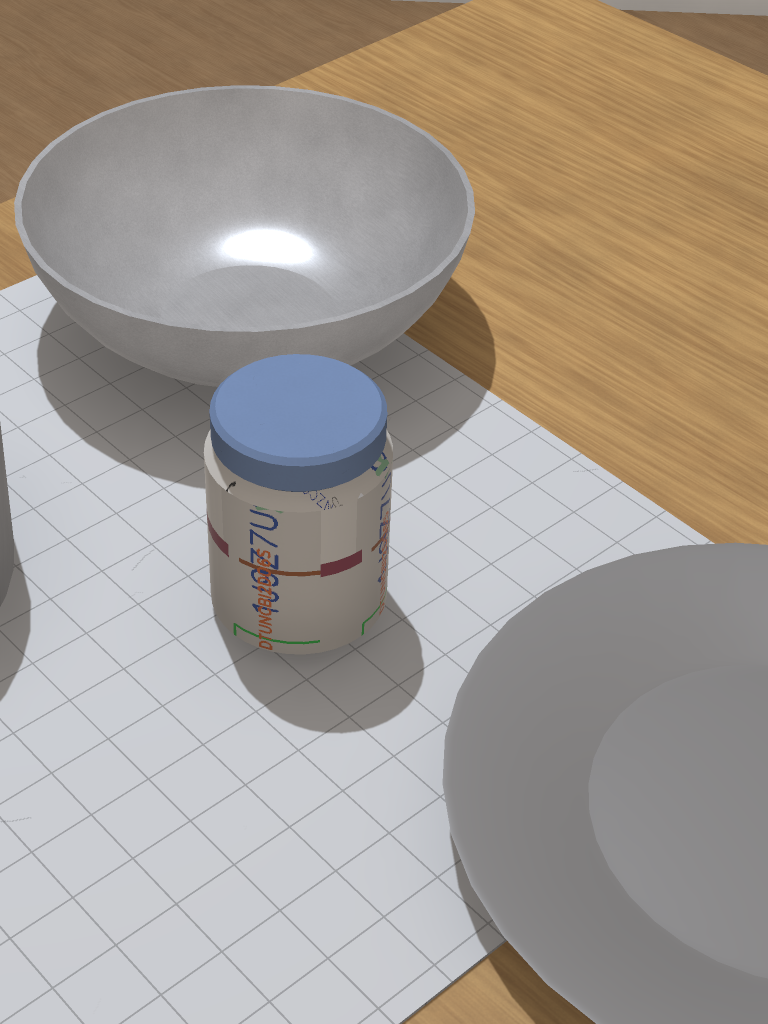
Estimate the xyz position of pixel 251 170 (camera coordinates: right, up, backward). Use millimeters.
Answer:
(-63, 163, -825)

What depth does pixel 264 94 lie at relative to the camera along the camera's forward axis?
32.06 inches

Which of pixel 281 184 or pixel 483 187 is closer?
pixel 281 184

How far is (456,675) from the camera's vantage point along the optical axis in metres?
0.63

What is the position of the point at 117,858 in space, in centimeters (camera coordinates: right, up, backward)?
(-8.7, -11.3, -56.4)

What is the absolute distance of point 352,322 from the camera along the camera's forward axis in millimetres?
682

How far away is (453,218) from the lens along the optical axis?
30.06 inches

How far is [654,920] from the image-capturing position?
1.798 feet

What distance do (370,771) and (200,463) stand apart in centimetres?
17.5

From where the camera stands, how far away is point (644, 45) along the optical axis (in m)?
1.00

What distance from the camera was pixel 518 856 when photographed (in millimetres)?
553

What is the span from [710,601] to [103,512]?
239 millimetres

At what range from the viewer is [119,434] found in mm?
724

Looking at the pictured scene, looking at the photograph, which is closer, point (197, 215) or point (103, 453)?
point (103, 453)

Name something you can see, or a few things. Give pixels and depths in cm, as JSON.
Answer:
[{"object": "bowl", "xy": [244, 227], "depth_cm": 82.3}]

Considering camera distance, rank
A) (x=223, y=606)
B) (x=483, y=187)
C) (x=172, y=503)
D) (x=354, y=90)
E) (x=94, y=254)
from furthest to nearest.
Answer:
(x=354, y=90) > (x=483, y=187) > (x=94, y=254) > (x=172, y=503) > (x=223, y=606)

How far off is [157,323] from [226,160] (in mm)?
178

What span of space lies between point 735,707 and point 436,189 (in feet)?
0.95
